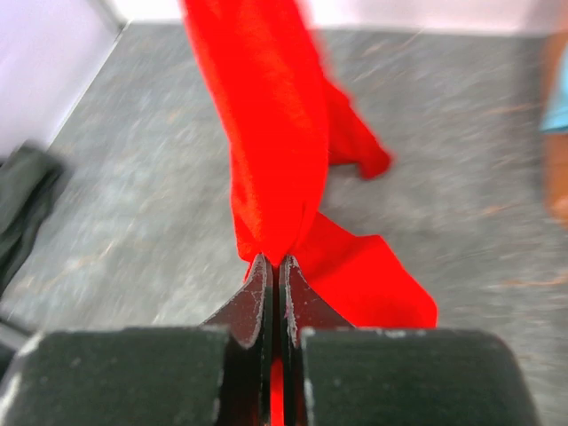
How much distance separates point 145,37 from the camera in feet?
2.656

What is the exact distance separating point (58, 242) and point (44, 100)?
1.220 feet

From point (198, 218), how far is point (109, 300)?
0.190 metres

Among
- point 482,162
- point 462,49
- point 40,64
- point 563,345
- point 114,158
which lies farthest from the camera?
point 40,64

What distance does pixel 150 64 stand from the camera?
766 millimetres

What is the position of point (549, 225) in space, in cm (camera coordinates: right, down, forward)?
(34.6, 1.6, 44.3)

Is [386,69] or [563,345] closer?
[563,345]

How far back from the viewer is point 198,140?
0.641 meters

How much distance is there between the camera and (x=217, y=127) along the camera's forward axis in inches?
25.36

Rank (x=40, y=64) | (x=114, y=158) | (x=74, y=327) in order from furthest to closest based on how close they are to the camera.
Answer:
(x=40, y=64), (x=114, y=158), (x=74, y=327)

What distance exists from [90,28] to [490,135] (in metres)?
0.907

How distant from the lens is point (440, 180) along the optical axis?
502mm

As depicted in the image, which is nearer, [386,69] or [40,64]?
[386,69]

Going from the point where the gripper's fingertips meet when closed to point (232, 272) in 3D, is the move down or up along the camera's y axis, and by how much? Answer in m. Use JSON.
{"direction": "down", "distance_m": 0.067}

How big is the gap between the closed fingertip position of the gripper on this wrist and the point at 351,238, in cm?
35.6

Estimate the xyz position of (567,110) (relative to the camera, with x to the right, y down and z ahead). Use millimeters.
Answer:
(280, -102, 337)

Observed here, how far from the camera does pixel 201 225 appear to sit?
1.852 ft

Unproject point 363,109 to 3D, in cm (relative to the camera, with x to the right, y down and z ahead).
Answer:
(13.7, -17.6, 58.4)

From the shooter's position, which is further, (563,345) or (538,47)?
(538,47)

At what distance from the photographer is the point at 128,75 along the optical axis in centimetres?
76.8

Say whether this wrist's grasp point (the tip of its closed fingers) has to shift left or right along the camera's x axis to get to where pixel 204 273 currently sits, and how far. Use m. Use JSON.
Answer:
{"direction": "left", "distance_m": 0.117}

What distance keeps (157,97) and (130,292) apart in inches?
15.91

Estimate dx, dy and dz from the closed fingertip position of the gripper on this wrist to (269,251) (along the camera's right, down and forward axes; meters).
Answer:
(-0.004, -0.005, -0.001)

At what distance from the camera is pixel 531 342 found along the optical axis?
0.397m

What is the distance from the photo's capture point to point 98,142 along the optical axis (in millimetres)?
703

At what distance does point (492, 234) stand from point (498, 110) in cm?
20.6

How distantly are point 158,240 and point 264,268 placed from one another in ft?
1.609
